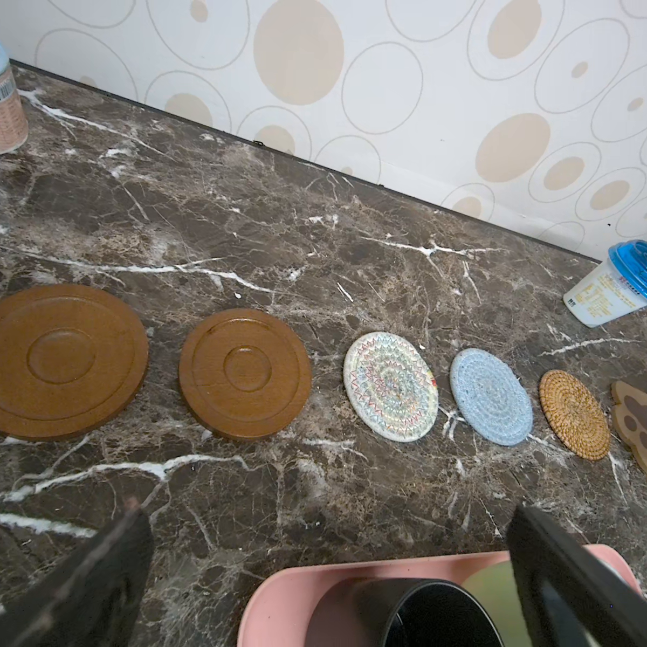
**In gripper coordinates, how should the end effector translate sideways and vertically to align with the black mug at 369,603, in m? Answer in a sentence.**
The gripper should go 0.021 m to the right and 0.130 m down.

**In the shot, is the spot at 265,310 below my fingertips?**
No.

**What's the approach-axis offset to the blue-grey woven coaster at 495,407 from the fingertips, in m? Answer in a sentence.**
Along the tool axis, the blue-grey woven coaster at 495,407 sits beyond the tool tip by 0.252 m.

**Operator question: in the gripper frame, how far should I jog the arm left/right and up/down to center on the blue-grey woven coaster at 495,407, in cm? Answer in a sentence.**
The gripper should go 18.0 cm to the right and 16.8 cm down.

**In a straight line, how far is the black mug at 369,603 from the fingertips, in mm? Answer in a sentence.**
The black mug at 369,603 lies roughly 141 mm from the fingertips.

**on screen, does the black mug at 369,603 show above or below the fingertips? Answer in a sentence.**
The black mug at 369,603 appears below the fingertips in the picture.

